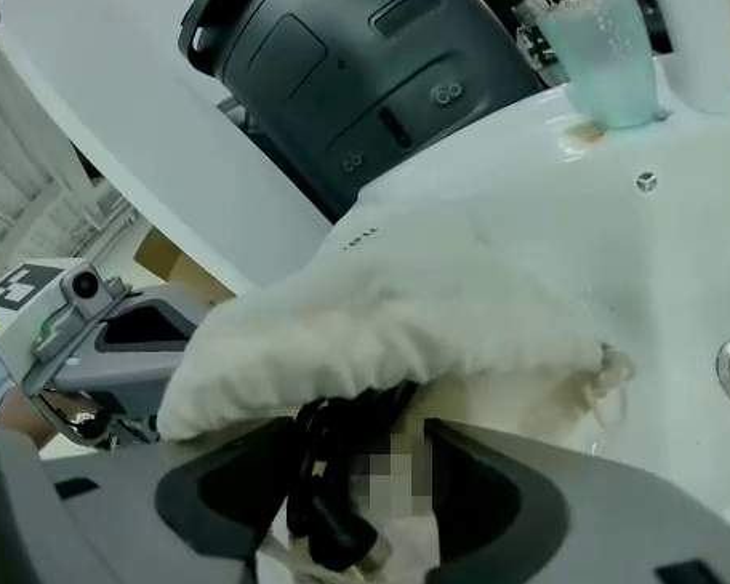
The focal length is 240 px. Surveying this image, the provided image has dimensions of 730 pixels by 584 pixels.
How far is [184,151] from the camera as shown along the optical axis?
37.0cm

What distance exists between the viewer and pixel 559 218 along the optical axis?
16.9cm

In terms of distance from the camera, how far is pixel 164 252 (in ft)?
3.804

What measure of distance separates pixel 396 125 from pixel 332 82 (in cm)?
14.8

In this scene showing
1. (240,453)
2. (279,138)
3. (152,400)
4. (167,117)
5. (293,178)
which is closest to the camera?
(240,453)

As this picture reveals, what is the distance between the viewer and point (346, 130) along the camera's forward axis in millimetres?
439

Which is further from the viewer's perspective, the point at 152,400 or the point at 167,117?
the point at 167,117

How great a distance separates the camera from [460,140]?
0.250m

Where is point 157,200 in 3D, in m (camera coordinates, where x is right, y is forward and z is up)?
(-0.370, 0.341, 0.167)

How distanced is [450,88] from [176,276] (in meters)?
1.583

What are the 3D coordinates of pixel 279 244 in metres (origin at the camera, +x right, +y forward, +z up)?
(-0.180, 0.489, 0.102)

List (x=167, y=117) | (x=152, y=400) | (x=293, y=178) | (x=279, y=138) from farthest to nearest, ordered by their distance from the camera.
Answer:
(x=293, y=178)
(x=279, y=138)
(x=167, y=117)
(x=152, y=400)

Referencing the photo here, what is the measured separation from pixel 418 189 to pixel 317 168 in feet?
1.145

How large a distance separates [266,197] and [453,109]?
405 mm

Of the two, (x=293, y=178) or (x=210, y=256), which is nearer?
(x=210, y=256)

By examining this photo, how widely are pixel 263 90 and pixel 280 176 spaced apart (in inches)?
7.73

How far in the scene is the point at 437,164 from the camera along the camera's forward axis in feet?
0.873

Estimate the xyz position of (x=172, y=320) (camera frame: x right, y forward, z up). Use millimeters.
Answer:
(-103, 108, -15)

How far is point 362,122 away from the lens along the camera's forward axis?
0.418 m

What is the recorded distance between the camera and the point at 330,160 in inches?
19.69

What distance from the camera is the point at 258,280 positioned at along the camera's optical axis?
45.2 centimetres

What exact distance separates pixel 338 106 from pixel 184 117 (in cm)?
31.9

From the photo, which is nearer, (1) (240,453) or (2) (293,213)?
(1) (240,453)
